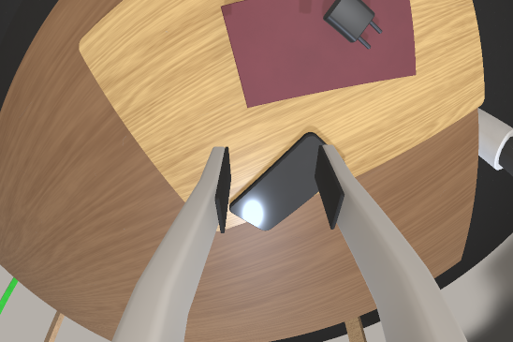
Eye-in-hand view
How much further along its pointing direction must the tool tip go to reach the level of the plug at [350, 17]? ~7.5 centimeters
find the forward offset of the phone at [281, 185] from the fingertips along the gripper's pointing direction ~10.7 centimeters
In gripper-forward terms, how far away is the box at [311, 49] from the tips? ~8.7 centimeters
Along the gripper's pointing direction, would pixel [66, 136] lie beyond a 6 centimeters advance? yes
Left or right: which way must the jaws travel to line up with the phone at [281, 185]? right
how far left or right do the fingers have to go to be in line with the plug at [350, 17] right by 6.6 centimeters
